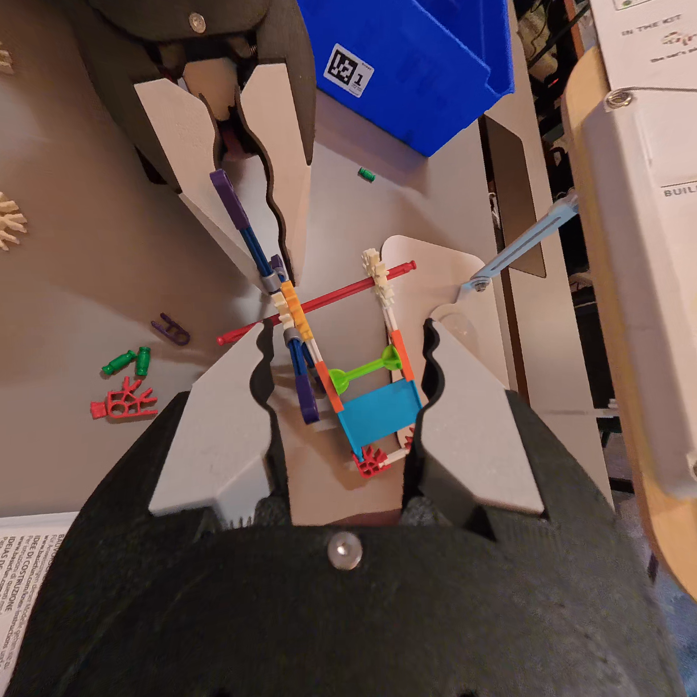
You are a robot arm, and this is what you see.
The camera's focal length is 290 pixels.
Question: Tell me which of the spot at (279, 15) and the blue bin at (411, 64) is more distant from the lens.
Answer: The blue bin at (411, 64).

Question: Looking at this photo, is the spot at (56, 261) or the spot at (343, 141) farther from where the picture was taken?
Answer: The spot at (343, 141).

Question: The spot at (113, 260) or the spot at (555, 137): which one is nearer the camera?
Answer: The spot at (113, 260).

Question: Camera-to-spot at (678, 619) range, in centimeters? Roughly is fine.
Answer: Approx. 207 cm.

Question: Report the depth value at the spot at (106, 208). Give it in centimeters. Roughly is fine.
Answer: Approx. 19 cm.

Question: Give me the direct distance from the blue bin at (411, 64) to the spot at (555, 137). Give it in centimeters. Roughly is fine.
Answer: Approx. 239 cm.

